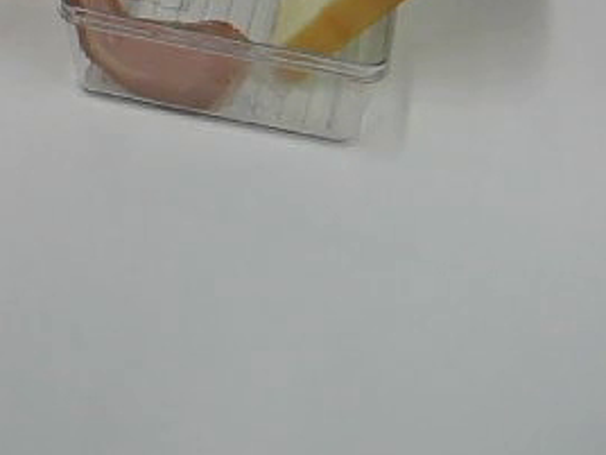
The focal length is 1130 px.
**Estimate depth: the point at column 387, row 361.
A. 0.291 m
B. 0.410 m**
B

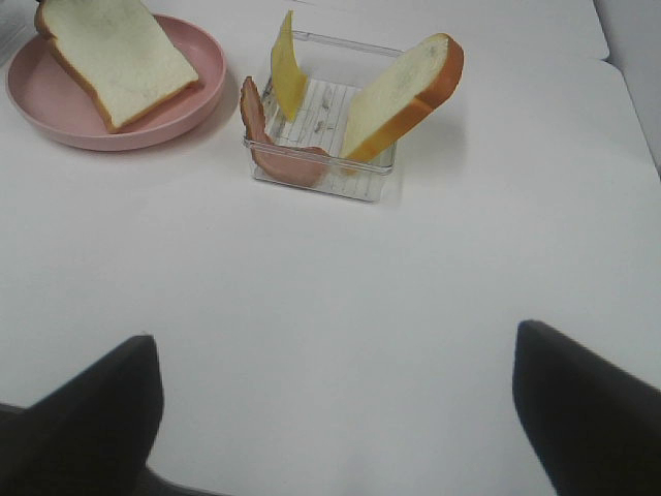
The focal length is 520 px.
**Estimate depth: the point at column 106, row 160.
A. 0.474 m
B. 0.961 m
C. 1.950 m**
A

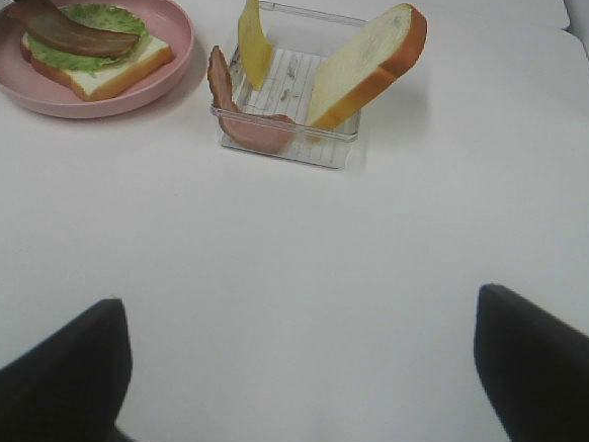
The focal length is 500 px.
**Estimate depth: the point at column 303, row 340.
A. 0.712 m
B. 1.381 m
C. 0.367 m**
C

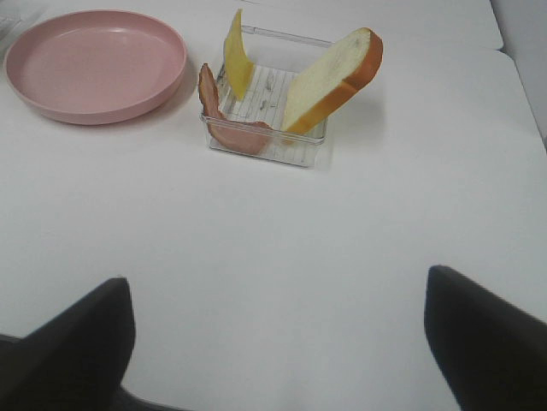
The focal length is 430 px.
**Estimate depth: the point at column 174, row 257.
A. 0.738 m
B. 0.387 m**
B

